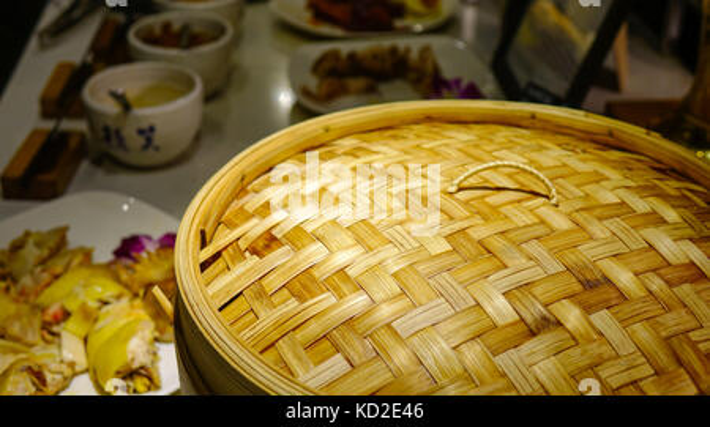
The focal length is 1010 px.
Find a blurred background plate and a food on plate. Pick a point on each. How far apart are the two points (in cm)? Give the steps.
Blurred background plate: pixel (395, 89), depth ≈ 108.5 cm
Food on plate: pixel (373, 71), depth ≈ 109.4 cm
Offset in the image plane ≈ 3.1 cm
Depth offset = 109.4 − 108.5 = 0.9 cm
Straight-line distance = √(offset in the image plane² + depth offset²) = √(3.1² + 0.9²) = 3.2 cm
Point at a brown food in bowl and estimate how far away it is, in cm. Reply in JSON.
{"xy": [175, 37], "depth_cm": 111.4}
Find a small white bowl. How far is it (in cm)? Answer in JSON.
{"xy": [145, 122], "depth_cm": 95.0}
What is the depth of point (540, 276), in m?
0.650
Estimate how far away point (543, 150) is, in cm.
72.1
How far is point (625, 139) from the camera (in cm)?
73.2
